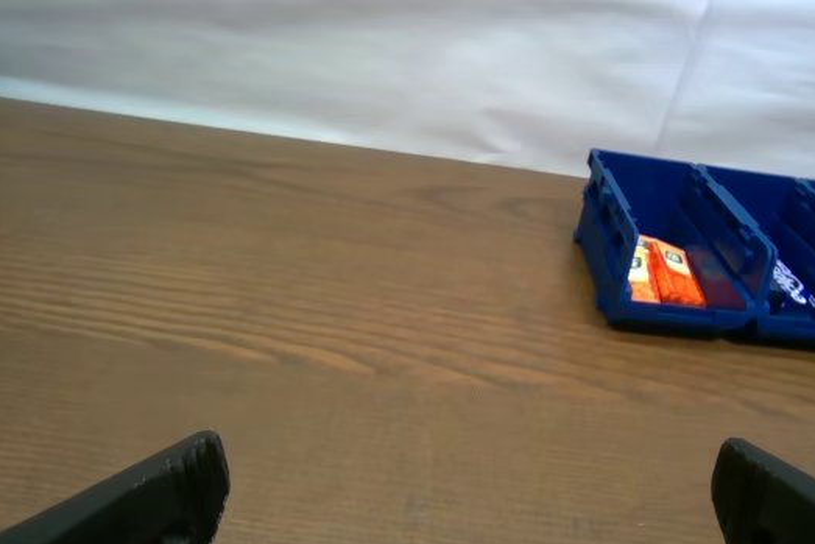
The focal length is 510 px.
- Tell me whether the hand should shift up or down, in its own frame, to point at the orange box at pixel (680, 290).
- In the gripper's frame, pointing straight at the orange box at pixel (680, 290) requires the gripper to move down.
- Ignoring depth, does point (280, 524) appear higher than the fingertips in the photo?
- No.
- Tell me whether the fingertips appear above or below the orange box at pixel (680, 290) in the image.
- The fingertips appear below the orange box at pixel (680, 290) in the image.
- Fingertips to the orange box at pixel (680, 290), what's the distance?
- From the end effector fingertips to the orange box at pixel (680, 290) it is 0.338 meters.
